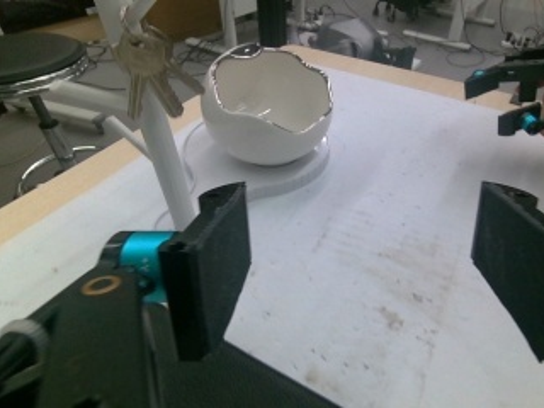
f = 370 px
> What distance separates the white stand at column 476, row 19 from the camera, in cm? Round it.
317 centimetres
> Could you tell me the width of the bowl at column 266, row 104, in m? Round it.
0.12 metres
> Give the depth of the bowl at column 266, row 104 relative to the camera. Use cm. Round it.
43 centimetres
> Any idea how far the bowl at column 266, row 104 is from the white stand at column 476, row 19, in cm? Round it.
340 centimetres
